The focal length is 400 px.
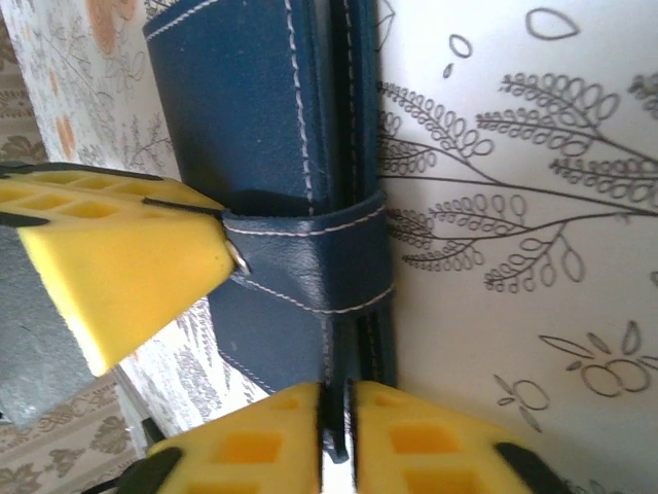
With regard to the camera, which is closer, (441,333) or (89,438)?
(441,333)

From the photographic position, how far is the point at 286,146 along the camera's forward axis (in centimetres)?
7.6

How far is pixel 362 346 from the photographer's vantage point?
8.9 centimetres

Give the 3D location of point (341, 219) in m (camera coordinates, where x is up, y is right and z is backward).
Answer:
(0.005, 0.002, -0.071)

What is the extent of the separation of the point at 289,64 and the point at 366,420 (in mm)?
64

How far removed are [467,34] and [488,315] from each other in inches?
1.83

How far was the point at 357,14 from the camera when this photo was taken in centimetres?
6.9

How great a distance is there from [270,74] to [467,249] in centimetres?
4.8

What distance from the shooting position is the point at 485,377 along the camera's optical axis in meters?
0.08

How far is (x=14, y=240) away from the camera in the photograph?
0.252ft

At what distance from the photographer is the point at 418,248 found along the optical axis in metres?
0.08

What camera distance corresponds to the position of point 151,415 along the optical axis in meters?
0.42

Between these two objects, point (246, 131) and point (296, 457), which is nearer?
point (296, 457)

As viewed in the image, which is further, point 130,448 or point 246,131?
point 130,448

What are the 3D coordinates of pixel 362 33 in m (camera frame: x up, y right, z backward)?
(0.037, 0.005, -0.070)

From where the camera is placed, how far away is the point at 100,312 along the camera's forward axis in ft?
0.27

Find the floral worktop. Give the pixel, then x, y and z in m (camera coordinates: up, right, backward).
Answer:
(513, 154), at (0.014, 0.027, -0.060)
